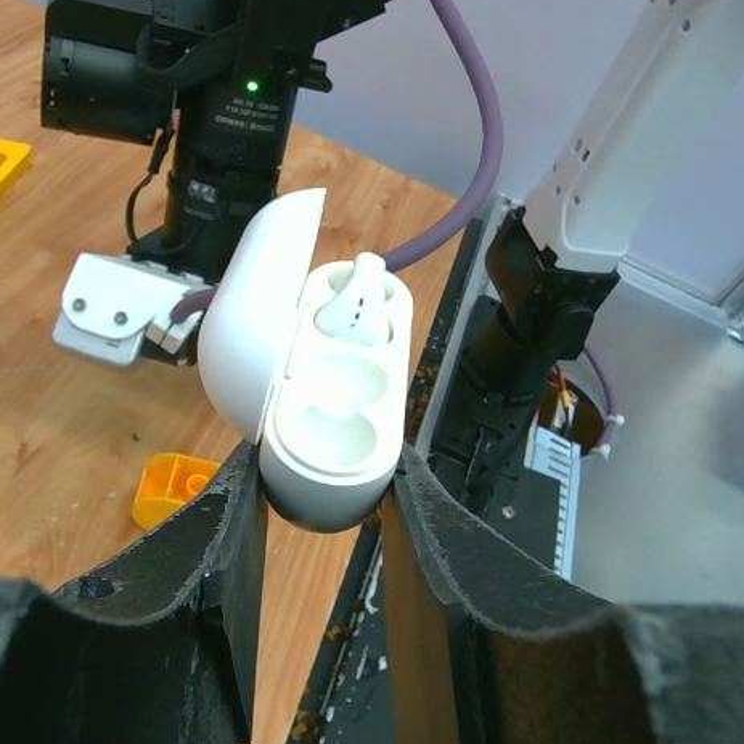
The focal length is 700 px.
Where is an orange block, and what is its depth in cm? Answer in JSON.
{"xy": [177, 476], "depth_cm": 38.5}
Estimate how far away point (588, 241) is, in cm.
44.3
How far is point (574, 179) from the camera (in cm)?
42.9
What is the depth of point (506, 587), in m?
0.076
